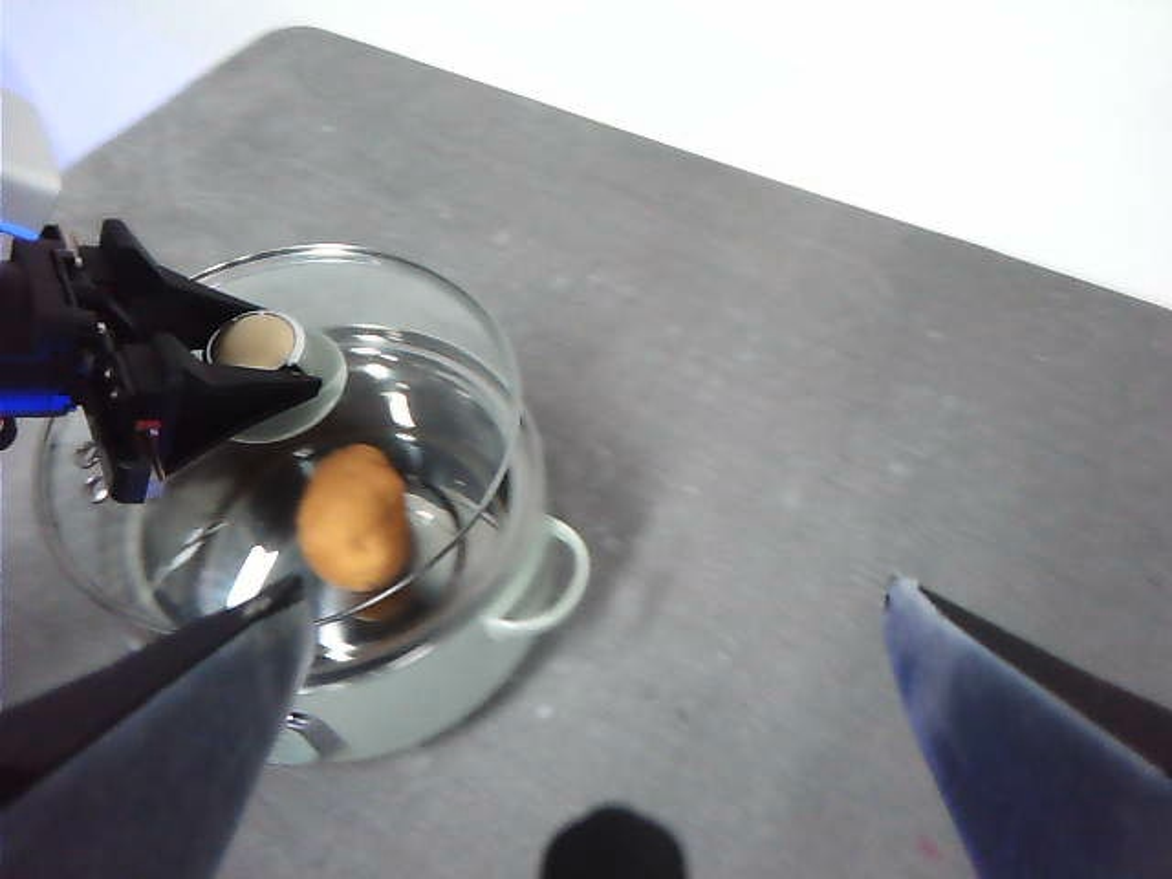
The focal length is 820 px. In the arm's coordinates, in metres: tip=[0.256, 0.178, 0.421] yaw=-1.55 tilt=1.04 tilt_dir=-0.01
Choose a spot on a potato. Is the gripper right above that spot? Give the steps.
Potato: at (356, 519)
Spot straight below the gripper: below the picture
Gap right in the picture ≈ -0.126 m
Gap up in the picture ≈ 0.199 m
Picture right, in the arm's axes = (cos(yaw), sin(yaw)) = (cos(-1.55), sin(-1.55)) = (0.021, -1.000)
Picture up, in the arm's axes = (-sin(yaw), cos(yaw)) = (1.000, 0.021)
Move = gap right × picture right + gap up × picture up = -0.126 × (0.021, -1.000) + 0.199 × (1.000, 0.021) = (0.196, 0.130) m
Target = tip + move = (0.256, 0.178) + (0.196, 0.130) = (0.452, 0.308) m
Length of the move = √(0.196² + 0.130²) = 0.235 m
Lined up (within 0.02 m)? 0.235 ≥ 0.02, so no
